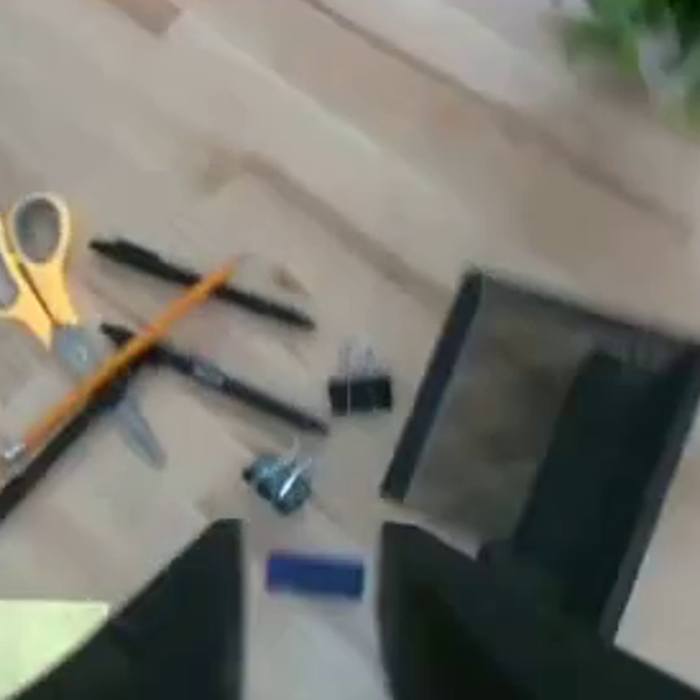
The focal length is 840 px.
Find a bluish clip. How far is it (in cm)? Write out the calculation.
Pixel: (279, 484)
Opposite edges: (263, 455), (308, 501)
Size in the image = sqrt((308 - 263)^2 + (501 - 455)^2) = 64 px
Real size ≈ 3.4 cm
Distance from the camera = focal length * real size / size in the image = 840 * 3.4 / 64 = 44.6 cm
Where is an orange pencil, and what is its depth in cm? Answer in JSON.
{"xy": [118, 356], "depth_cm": 46.5}
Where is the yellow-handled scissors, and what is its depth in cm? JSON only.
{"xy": [26, 266], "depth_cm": 49.7}
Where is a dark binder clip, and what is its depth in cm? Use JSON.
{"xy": [358, 381], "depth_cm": 43.8}
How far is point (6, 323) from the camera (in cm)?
50.0
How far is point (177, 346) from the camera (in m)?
0.472
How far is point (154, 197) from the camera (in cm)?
48.9
